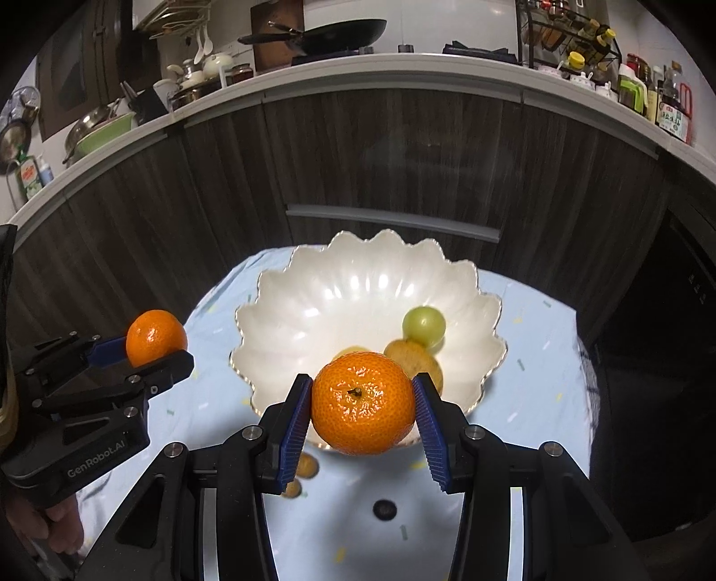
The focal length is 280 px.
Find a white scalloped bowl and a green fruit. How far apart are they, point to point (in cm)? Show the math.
White scalloped bowl: pixel (339, 295), depth ≈ 37.3 cm
Green fruit: pixel (424, 323), depth ≈ 28.2 cm
Offset in the image plane ≈ 10.0 cm
Depth offset = 37.3 − 28.2 = 9.1 cm
Straight-line distance = √(offset in the image plane² + depth offset²) = √(10.0² + 9.1²) = 13.5 cm
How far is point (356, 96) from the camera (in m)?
0.456
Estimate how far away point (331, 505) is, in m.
0.204
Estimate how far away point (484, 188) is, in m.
0.517
